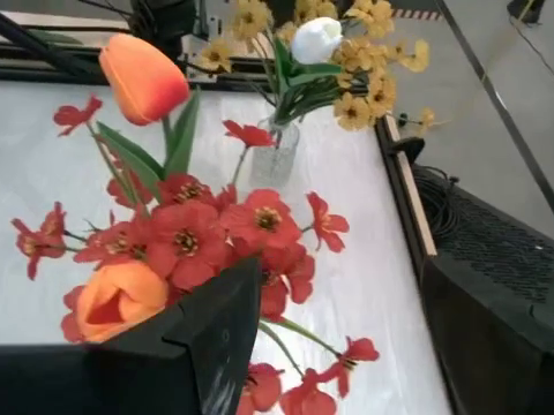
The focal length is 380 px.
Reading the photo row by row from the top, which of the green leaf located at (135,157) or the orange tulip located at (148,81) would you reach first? the orange tulip
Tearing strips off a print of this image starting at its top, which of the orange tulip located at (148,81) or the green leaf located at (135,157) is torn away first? the orange tulip
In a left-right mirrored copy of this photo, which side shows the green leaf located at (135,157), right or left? right
